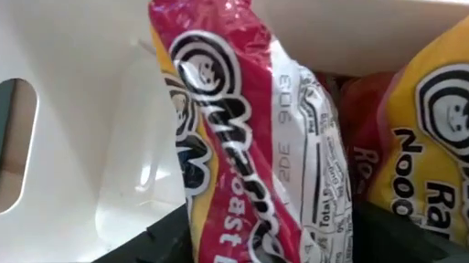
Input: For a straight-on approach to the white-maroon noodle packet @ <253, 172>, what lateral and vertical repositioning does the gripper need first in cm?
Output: 1.0 cm left, 2.9 cm up.
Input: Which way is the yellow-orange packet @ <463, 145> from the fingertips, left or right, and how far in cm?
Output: 3.8 cm right.
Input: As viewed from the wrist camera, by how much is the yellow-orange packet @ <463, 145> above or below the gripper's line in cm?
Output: 3.4 cm up.
